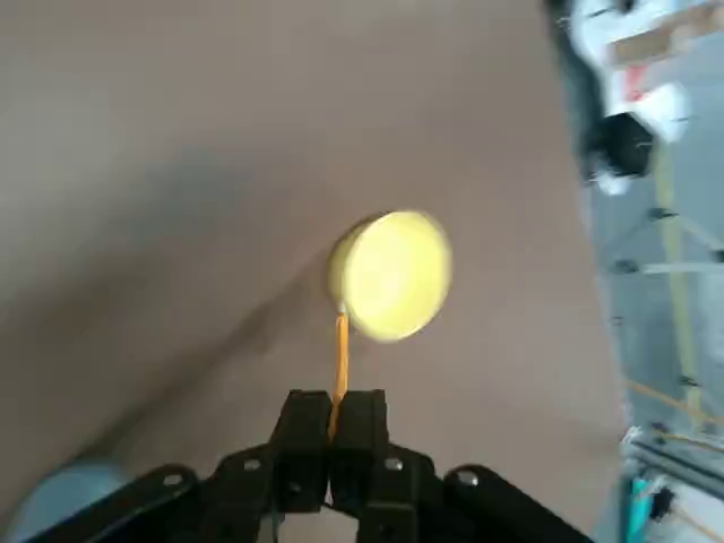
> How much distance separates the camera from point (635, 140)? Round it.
Approximately 179 centimeters.
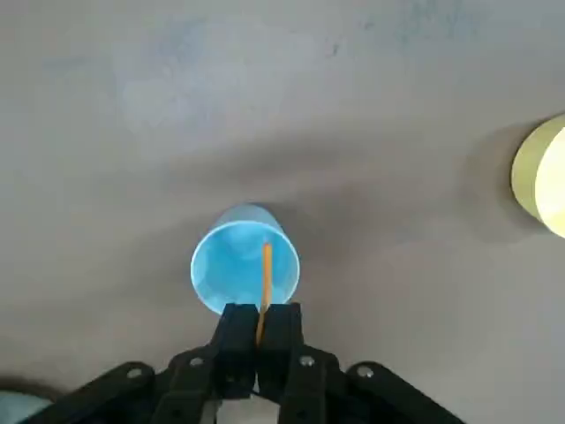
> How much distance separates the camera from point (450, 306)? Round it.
Approximately 36 centimeters.
